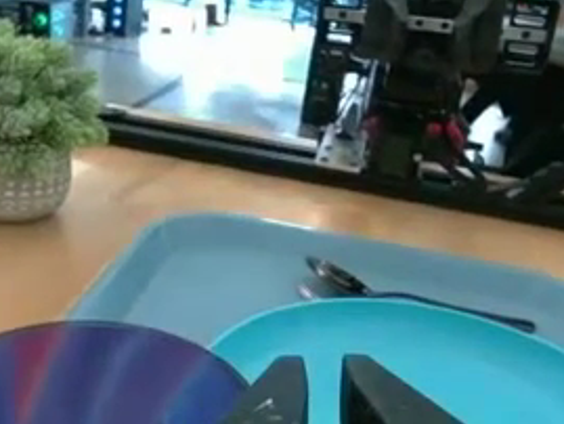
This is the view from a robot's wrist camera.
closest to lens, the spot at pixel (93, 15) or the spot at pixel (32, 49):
the spot at pixel (32, 49)
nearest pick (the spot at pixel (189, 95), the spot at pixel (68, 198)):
the spot at pixel (68, 198)
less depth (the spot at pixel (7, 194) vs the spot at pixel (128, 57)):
the spot at pixel (7, 194)
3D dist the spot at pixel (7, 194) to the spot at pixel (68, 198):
0.09 m
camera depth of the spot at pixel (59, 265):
0.47 m
